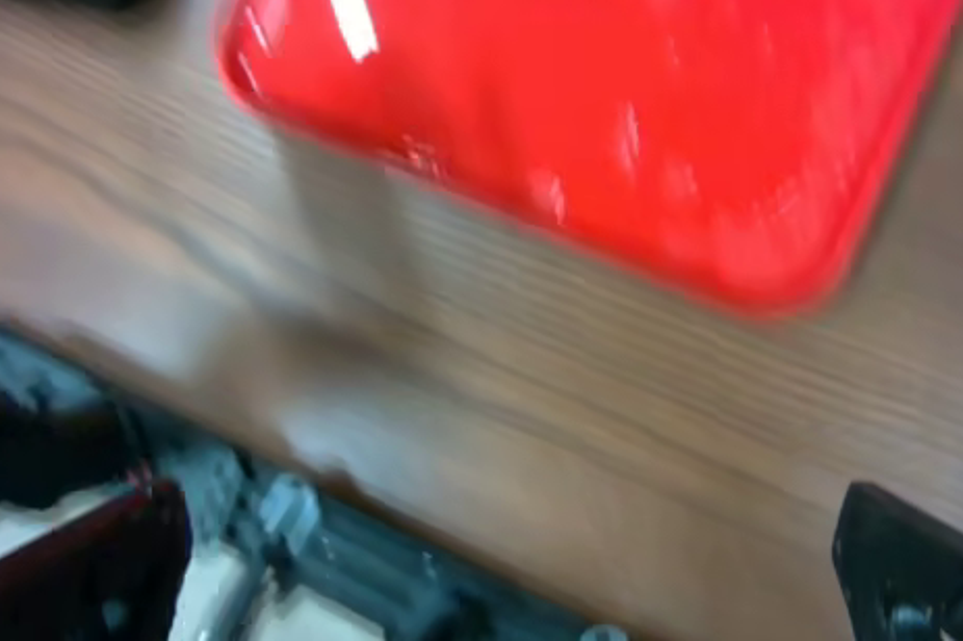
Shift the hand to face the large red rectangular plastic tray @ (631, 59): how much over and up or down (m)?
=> right by 0.068 meters and up by 0.016 meters
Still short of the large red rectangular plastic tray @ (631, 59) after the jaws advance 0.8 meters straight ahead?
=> no
